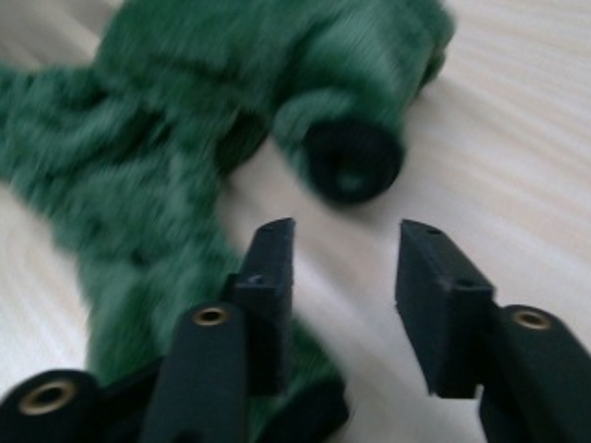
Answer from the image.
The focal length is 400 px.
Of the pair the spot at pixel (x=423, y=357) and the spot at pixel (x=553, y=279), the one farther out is the spot at pixel (x=553, y=279).
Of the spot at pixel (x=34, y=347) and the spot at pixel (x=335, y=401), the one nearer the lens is the spot at pixel (x=335, y=401).
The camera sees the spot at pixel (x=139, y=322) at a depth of 122mm.
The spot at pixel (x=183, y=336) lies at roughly 62mm from the camera.
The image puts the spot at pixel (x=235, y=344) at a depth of 61mm.
